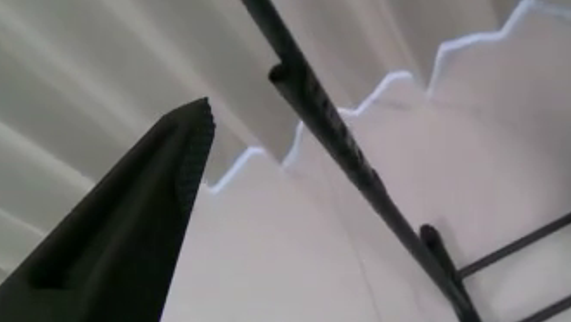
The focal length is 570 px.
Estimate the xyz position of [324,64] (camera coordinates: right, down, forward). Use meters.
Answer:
(0.096, -0.228, 1.330)

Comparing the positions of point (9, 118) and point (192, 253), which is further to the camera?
point (192, 253)

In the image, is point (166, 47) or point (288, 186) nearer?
point (166, 47)

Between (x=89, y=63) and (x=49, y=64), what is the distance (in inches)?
2.82

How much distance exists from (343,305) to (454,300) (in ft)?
0.920

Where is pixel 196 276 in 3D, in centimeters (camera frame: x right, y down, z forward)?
(-20.1, 27.1, 139.2)

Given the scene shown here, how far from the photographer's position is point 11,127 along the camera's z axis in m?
1.219

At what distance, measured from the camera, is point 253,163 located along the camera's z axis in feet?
4.926

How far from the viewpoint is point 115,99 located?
4.158 ft

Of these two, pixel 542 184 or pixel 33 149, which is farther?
pixel 33 149

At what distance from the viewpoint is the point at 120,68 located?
3.985ft

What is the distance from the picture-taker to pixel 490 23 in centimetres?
133.5

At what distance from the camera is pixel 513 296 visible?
1.017m

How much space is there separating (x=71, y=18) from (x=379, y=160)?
0.707 meters

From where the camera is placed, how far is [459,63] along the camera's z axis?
136.3 cm

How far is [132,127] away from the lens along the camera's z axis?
52.37 inches

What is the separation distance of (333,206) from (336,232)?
0.068 meters

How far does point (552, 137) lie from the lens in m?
1.144

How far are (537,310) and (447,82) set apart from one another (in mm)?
602

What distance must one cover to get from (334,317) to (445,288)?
325 millimetres

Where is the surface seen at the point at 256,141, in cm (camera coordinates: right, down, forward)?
(-6.3, -4.9, 140.8)
